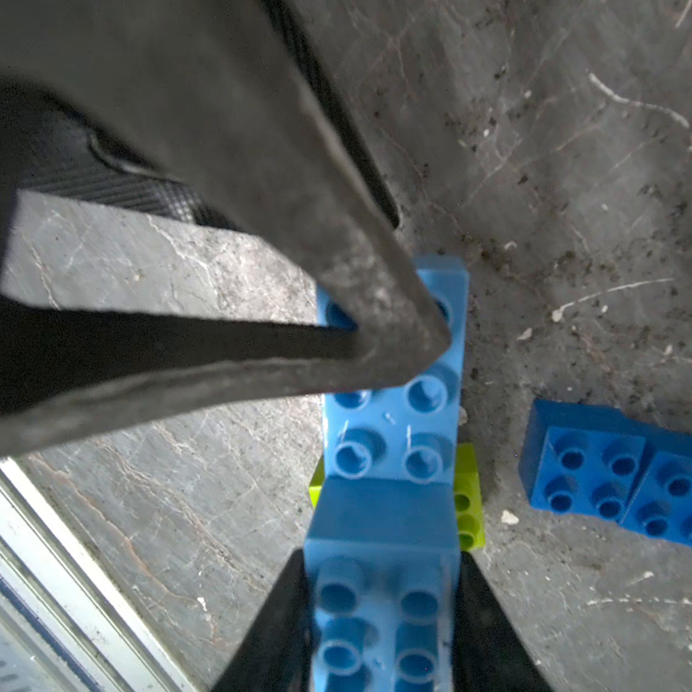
To point the jaws dead-on at the long blue lego brick at (382, 551), how much should they move horizontally and vertically in the gripper's frame? Left: 0.2 cm / up: 1.9 cm
